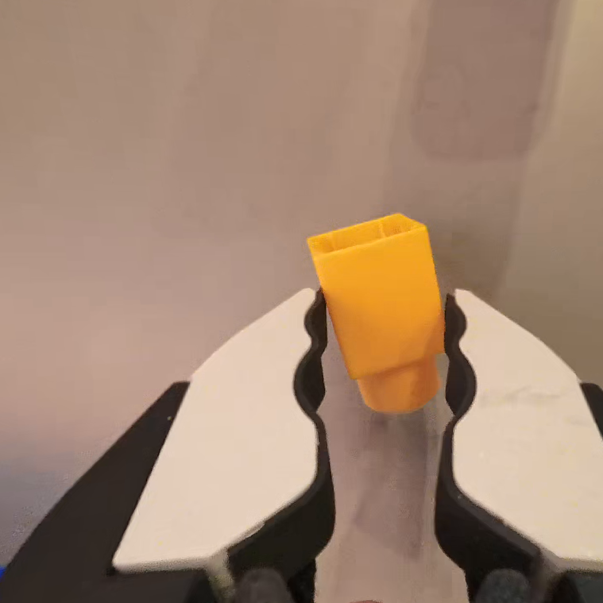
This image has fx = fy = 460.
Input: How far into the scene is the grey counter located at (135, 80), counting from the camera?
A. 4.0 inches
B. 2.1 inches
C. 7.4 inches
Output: C
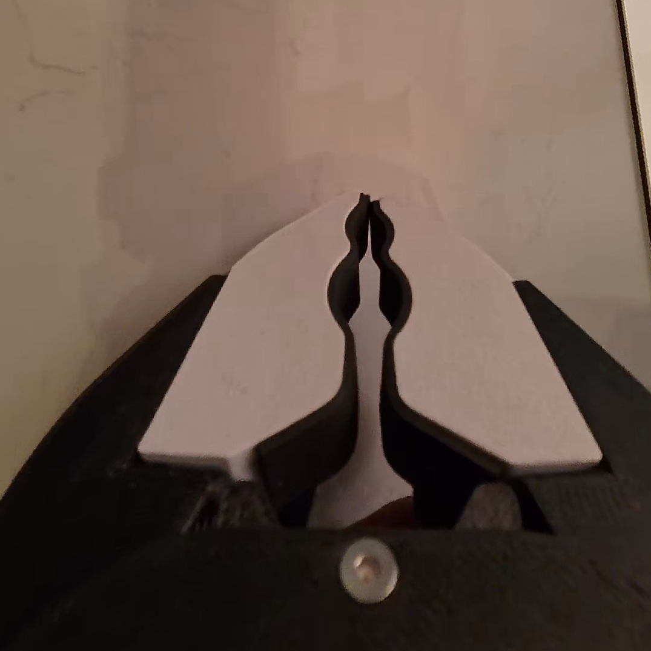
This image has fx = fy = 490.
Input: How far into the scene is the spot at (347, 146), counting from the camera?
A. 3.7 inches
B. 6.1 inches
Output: B
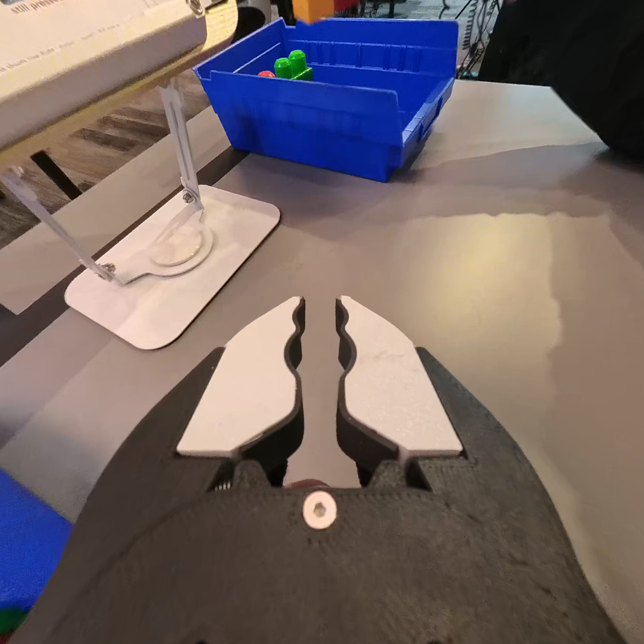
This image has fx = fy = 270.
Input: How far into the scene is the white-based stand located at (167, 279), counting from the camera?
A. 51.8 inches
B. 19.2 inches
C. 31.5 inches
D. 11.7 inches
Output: D
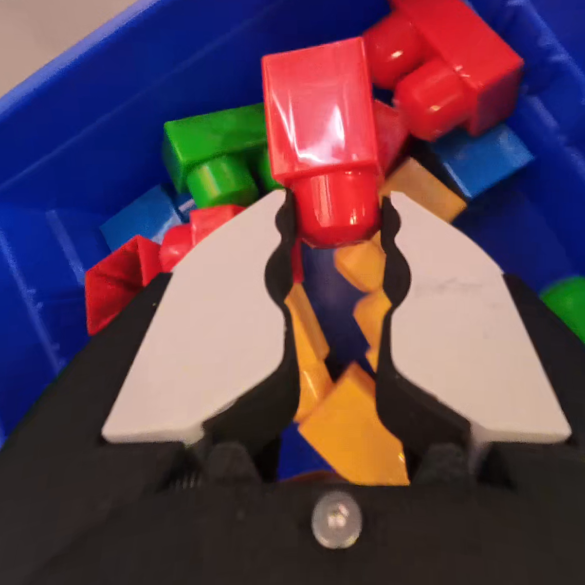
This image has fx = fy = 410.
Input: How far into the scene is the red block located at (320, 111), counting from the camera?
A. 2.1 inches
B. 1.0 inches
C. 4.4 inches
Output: C
